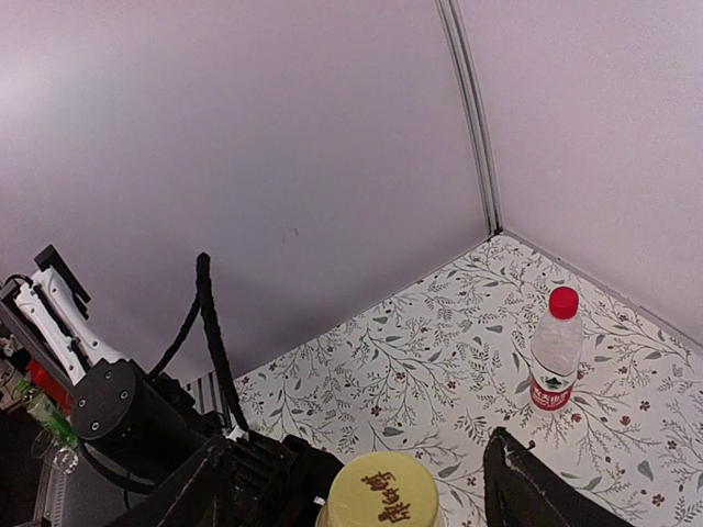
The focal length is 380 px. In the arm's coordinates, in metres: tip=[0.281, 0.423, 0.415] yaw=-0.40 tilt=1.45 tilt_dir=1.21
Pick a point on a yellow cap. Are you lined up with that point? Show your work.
Yellow cap: at (387, 489)
Spot straight below the gripper: (358, 453)
Gap right in the picture ≈ 0.007 m
Gap up in the picture ≈ -0.011 m
Picture right, in the arm's axes = (cos(yaw), sin(yaw)) = (cos(-0.40), sin(-0.40)) = (0.921, -0.389)
Picture up, in the arm's axes = (-sin(yaw), cos(yaw)) = (0.389, 0.921)
Move = gap right · picture right + gap up · picture up = 0.007 · (0.921, -0.389) + (-0.011) · (0.389, 0.921) = (0.002, -0.013) m
Target = tip + move = (0.281, 0.423) + (0.002, -0.013) = (0.283, 0.410) m
Length of the move = √(0.002² + (-0.013)²) = 0.013 m
Lined up (within 0.02 m)? 0.013 < 0.02, so yes
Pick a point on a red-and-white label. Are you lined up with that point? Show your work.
Red-and-white label: at (550, 390)
Spot straight below the gripper: (358, 453)
Gap right in the picture ≈ 0.146 m
Gap up in the picture ≈ 0.196 m
Picture right, in the arm's axes = (cos(yaw), sin(yaw)) = (cos(-0.40), sin(-0.40)) = (0.921, -0.389)
Picture up, in the arm's axes = (-sin(yaw), cos(yaw)) = (0.389, 0.921)
Move = gap right · picture right + gap up · picture up = 0.146 · (0.921, -0.389) + 0.196 · (0.389, 0.921) = (0.211, 0.124) m
Target = tip + move = (0.281, 0.423) + (0.211, 0.124) = (0.492, 0.547) m
Length of the move = √(0.211² + 0.124²) = 0.245 m
Lined up (within 0.02 m)? 0.245 ≥ 0.02, so no
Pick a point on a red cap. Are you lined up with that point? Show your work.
Red cap: at (565, 299)
Spot straight below the gripper: (358, 453)
Gap right in the picture ≈ 0.163 m
Gap up in the picture ≈ 0.209 m
Picture right, in the arm's axes = (cos(yaw), sin(yaw)) = (cos(-0.40), sin(-0.40)) = (0.921, -0.389)
Picture up, in the arm's axes = (-sin(yaw), cos(yaw)) = (0.389, 0.921)
Move = gap right · picture right + gap up · picture up = 0.163 · (0.921, -0.389) + 0.209 · (0.389, 0.921) = (0.231, 0.129) m
Target = tip + move = (0.281, 0.423) + (0.231, 0.129) = (0.512, 0.552) m
Length of the move = √(0.231² + 0.129²) = 0.265 m
Lined up (within 0.02 m)? 0.265 ≥ 0.02, so no
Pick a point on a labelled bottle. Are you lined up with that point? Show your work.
Labelled bottle: at (557, 339)
Spot straight below the gripper: (358, 453)
Gap right in the picture ≈ 0.152 m
Gap up in the picture ≈ 0.202 m
Picture right, in the arm's axes = (cos(yaw), sin(yaw)) = (cos(-0.40), sin(-0.40)) = (0.921, -0.389)
Picture up, in the arm's axes = (-sin(yaw), cos(yaw)) = (0.389, 0.921)
Move = gap right · picture right + gap up · picture up = 0.152 · (0.921, -0.389) + 0.202 · (0.389, 0.921) = (0.219, 0.127) m
Target = tip + move = (0.281, 0.423) + (0.219, 0.127) = (0.500, 0.550) m
Length of the move = √(0.219² + 0.127²) = 0.253 m
Lined up (within 0.02 m)? 0.253 ≥ 0.02, so no
